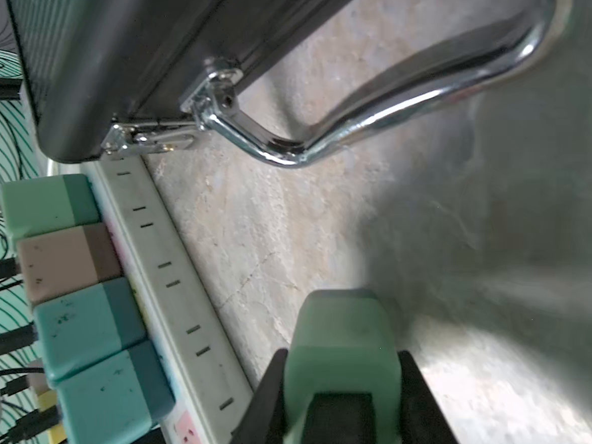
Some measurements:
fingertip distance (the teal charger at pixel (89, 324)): 0.18 m
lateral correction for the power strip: left
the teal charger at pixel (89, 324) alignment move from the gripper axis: left by 0.14 m, down by 0.07 m
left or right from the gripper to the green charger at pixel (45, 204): left
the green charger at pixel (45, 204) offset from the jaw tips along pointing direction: 0.13 m
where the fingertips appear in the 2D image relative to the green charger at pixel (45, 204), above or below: below
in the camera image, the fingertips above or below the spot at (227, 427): above
